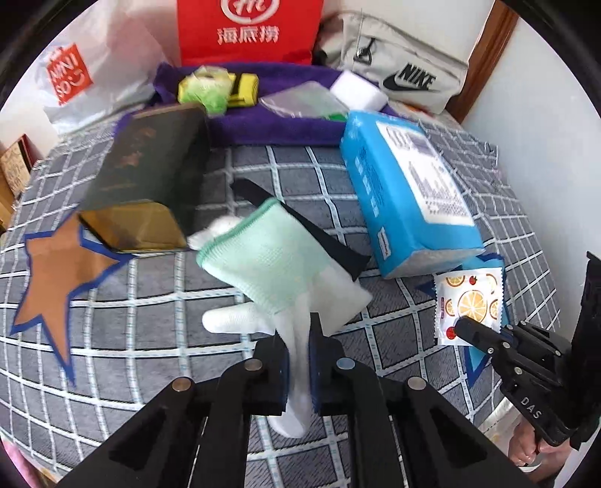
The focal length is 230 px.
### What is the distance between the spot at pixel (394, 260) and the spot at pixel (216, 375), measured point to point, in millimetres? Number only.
144

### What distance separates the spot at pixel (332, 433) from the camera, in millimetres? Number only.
125

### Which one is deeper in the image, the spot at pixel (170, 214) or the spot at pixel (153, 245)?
spot at pixel (153, 245)

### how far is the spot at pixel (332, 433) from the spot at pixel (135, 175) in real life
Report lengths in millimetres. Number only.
215

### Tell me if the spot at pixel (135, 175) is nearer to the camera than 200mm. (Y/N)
Y

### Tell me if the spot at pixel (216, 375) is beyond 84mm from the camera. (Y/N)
Y

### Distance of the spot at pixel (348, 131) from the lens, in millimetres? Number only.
200

